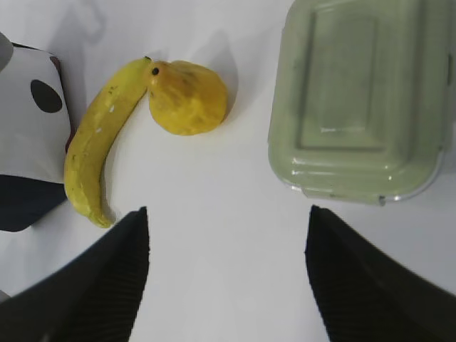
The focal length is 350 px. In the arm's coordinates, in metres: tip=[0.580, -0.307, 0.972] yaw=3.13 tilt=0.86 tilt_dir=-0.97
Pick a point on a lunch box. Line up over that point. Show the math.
Lunch box: pixel (356, 99)
Where the gripper would land: (345, 236)
Gap right in the image ≈ 0.027 m
Gap up in the image ≈ 0.079 m
Image right, in the arm's axes = (cos(yaw), sin(yaw)) = (cos(3.13), sin(3.13)) = (-1.000, 0.012)
Image up, in the arm's axes = (-sin(yaw), cos(yaw)) = (-0.012, -1.000)
Move = gap right × image right + gap up × image up = 0.027 × (-1.000, 0.012) + 0.079 × (-0.012, -1.000) = (-0.028, -0.079) m
Goal = tip + move = (0.580, -0.307) + (-0.028, -0.079) = (0.552, -0.386) m
Distance to move = √((-0.028)² + (-0.079)²) = 0.084 m
Lined up to begin with (within 0.02 m)? 0.084 ≥ 0.02, so no
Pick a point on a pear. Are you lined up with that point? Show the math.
Pear: pixel (187, 96)
Where the gripper would land: (345, 236)
Gap right in the image ≈ -0.108 m
Gap up in the image ≈ 0.117 m
Image right, in the arm's axes = (cos(yaw), sin(yaw)) = (cos(3.13), sin(3.13)) = (-1.000, 0.012)
Image up, in the arm's axes = (-sin(yaw), cos(yaw)) = (-0.012, -1.000)
Move = gap right × image right + gap up × image up = -0.108 × (-1.000, 0.012) + 0.117 × (-0.012, -1.000) = (0.107, -0.118) m
Goal = tip + move = (0.580, -0.307) + (0.107, -0.118) = (0.687, -0.425) m
Distance to move = √(0.107² + (-0.118)²) = 0.159 m
Lined up (within 0.02 m)? 0.159 ≥ 0.02, so no
